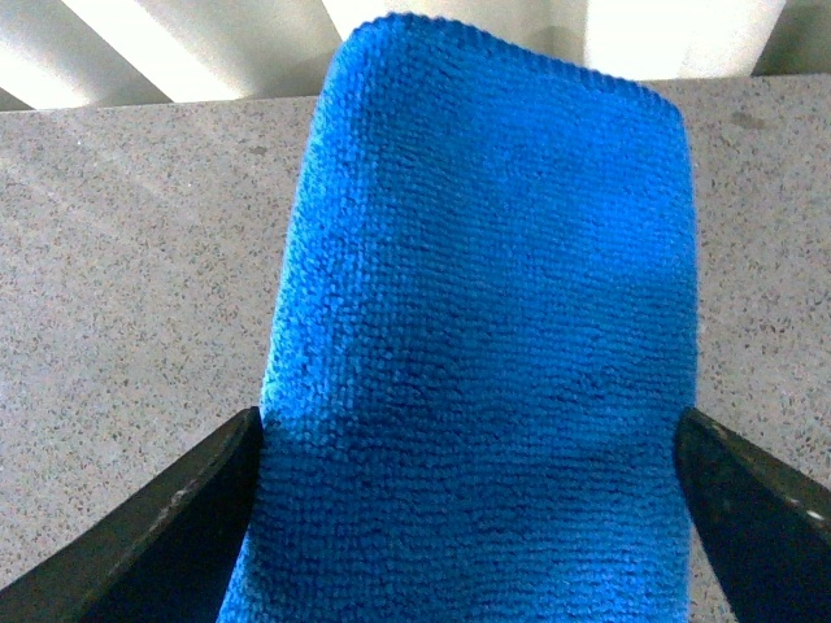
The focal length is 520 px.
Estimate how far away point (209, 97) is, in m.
0.372
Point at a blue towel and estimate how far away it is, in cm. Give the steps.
Pixel: (482, 260)
Edge pixels: (274, 316), (696, 331)
Size in pixels = sqrt((696 - 274)^2 + (331 - 316)^2) = 422 px
Physical size ≈ 9.3 cm
Depth = focal length * physical size / size in pixels = 520 * 9.3 / 422 = 11.5 cm
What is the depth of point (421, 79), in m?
0.107
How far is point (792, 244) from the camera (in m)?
0.243
